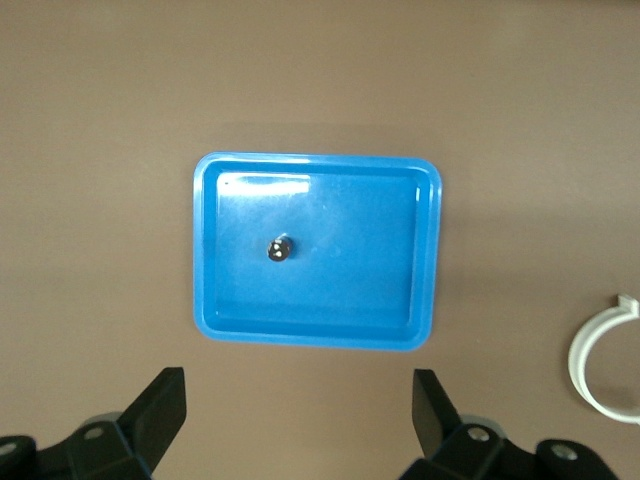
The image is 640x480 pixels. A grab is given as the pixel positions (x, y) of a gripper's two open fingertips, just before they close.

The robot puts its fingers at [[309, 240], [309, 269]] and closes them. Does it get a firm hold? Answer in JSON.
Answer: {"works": false, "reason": "misses"}

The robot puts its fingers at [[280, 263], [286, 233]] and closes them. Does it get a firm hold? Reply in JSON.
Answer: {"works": true}

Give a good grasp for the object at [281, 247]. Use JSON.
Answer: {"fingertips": [[269, 235], [293, 261]]}

